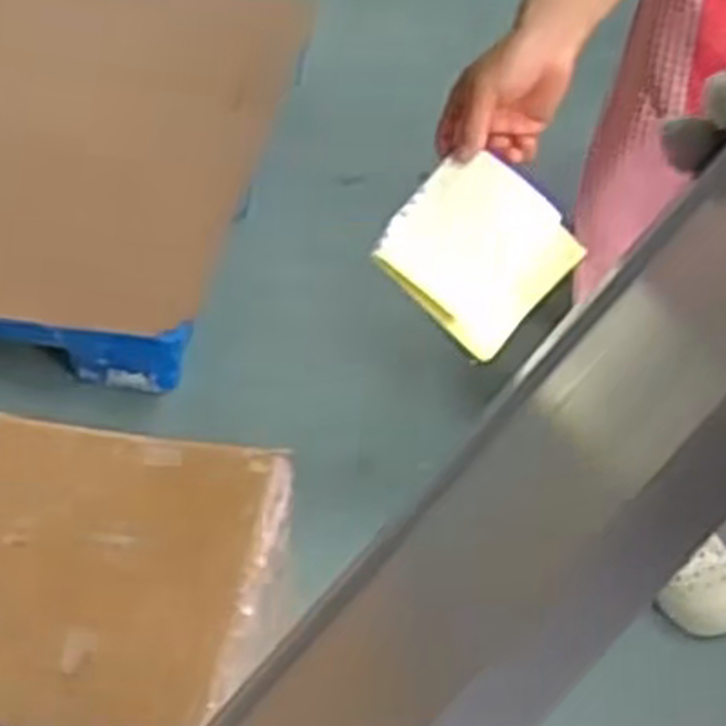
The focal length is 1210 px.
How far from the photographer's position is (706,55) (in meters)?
1.113

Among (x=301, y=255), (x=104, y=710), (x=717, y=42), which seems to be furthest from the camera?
(x=301, y=255)

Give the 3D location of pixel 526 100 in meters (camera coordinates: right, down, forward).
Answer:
(0.134, -0.214, 1.005)

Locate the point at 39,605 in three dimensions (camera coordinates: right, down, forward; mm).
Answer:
(-254, 190, 937)

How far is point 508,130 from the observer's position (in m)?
1.016

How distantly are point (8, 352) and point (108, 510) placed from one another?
1072mm

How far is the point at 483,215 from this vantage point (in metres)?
1.008

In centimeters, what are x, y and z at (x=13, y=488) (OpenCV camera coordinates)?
(-28.9, 10.4, 99.5)

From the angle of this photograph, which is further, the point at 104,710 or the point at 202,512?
the point at 202,512

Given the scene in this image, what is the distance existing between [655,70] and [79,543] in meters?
0.666

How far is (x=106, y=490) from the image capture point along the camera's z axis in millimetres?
1009

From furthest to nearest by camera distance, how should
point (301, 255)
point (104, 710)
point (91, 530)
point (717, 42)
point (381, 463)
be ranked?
point (301, 255)
point (381, 463)
point (717, 42)
point (91, 530)
point (104, 710)

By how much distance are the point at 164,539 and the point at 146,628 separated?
8.2 cm

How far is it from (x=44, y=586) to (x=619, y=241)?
2.123ft

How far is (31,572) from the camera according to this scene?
955mm

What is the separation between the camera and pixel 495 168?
1.013 m

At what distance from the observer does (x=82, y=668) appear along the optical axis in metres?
0.901

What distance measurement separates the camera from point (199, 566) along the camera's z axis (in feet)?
3.169

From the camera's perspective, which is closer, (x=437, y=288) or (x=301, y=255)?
(x=437, y=288)

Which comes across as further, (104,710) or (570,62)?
(570,62)

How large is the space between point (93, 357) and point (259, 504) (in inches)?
38.18

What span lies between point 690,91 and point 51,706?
77.5cm

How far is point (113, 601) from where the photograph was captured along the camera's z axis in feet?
3.095
